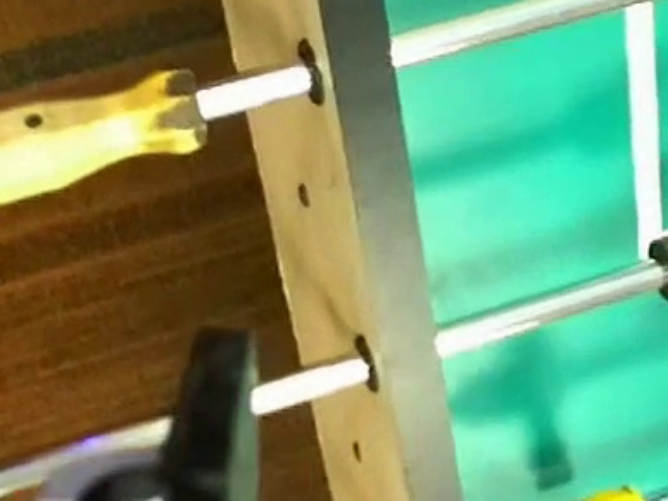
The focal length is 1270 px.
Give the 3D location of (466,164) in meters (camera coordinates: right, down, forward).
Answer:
(0.072, -0.046, 0.683)

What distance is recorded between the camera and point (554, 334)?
0.758 meters

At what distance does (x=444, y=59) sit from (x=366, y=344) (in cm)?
15.7

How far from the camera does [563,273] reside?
2.416ft

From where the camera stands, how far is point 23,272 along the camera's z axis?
1808 mm

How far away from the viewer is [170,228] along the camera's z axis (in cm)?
183.1

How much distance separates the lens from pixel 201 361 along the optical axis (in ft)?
0.471

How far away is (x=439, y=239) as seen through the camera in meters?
0.702

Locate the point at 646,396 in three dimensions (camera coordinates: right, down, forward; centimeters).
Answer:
(19.9, 9.3, 80.4)

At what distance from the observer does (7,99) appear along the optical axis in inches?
64.23

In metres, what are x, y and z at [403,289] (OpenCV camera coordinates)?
(0.031, 0.017, 0.562)

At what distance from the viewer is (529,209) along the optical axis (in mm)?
709

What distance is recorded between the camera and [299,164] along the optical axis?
0.622m
